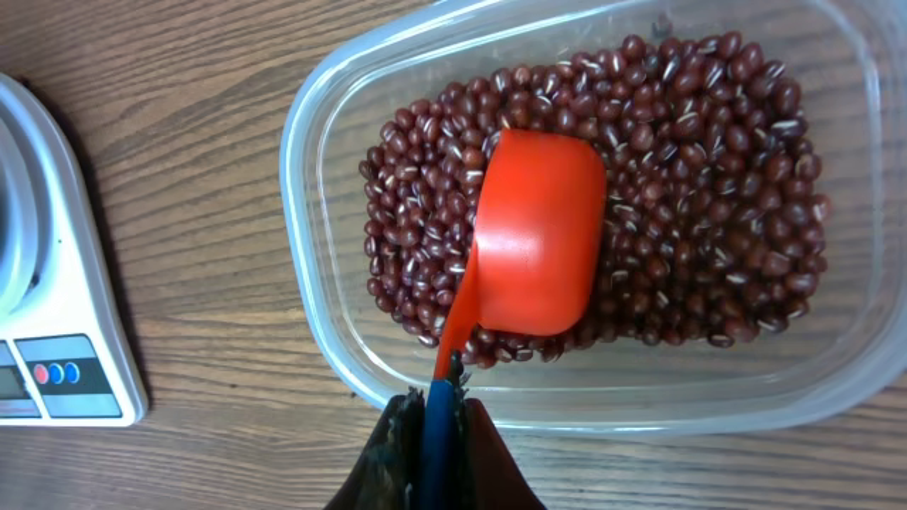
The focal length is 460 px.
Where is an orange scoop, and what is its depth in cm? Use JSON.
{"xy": [525, 291], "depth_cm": 12.3}
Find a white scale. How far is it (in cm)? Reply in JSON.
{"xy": [71, 383], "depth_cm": 27.2}
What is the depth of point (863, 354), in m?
0.16
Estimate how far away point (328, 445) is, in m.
0.24
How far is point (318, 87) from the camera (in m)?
0.13
